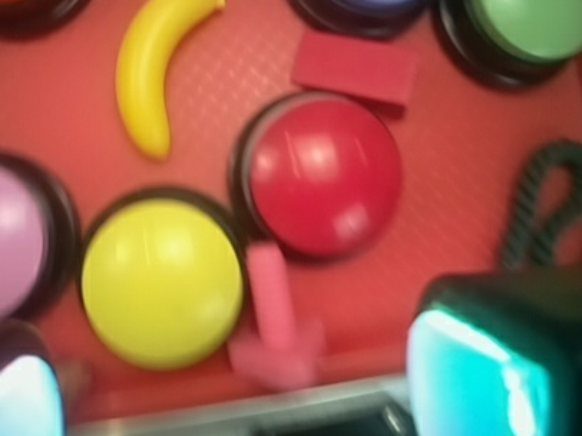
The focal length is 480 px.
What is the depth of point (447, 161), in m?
0.25
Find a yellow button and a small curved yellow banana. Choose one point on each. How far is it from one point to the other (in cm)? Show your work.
Yellow button: at (162, 278), depth ≈ 20.7 cm
Small curved yellow banana: at (181, 3), depth ≈ 23.2 cm
Offset across the image ≈ 13.1 cm
Depth offset = 23.2 - 20.7 = 2.5 cm
Total distance = √(offset across the image² + depth offset²) = √(13.1² + 2.5²) = 13.3 cm
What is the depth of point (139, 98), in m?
0.23
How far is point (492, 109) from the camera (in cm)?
25.9
